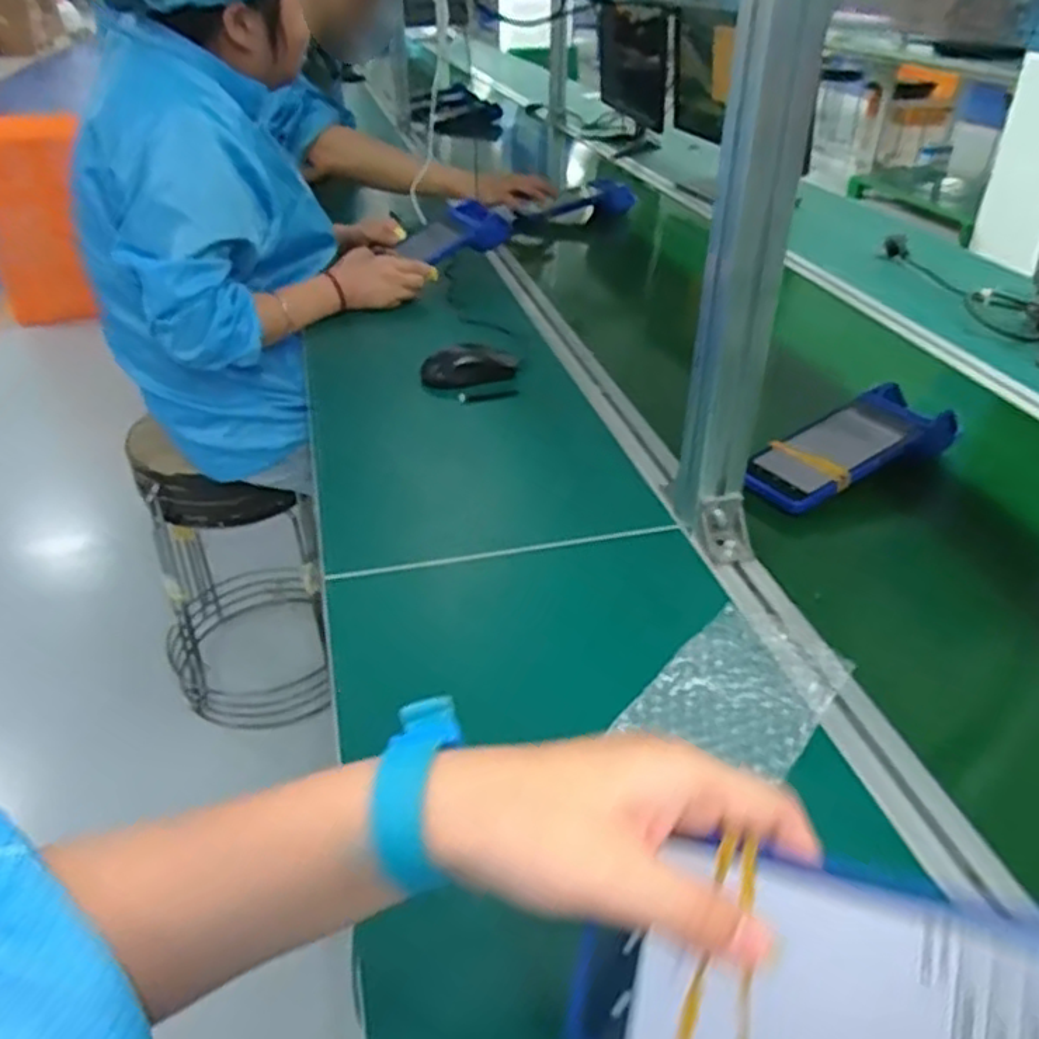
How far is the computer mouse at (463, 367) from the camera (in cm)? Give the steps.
Endpoints: (420, 380), (518, 359)
Physical size ≈ 11.5 cm
Size in pixels = √((518 − 420)² + (380 − 359)²) = 100 px
Focal length ≈ 830 px
Distance = focal length × physical size / size in pixels = 830 × 11.5 / 100 = 95.5 cm
